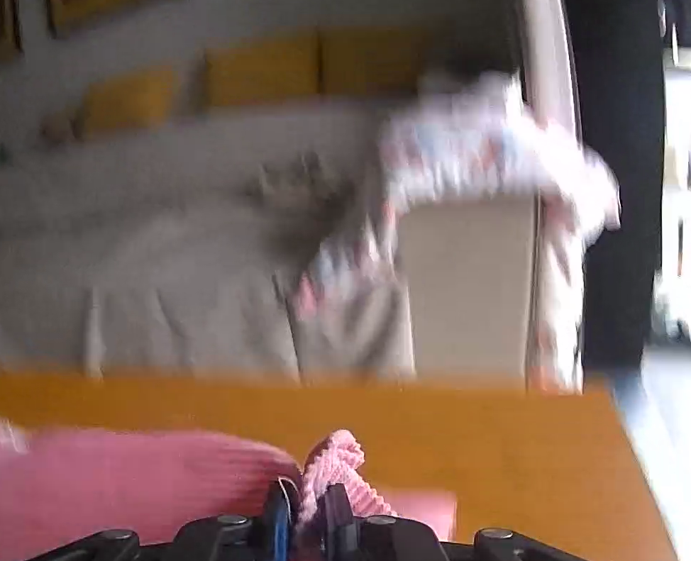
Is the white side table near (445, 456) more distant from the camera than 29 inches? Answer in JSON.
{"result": null}
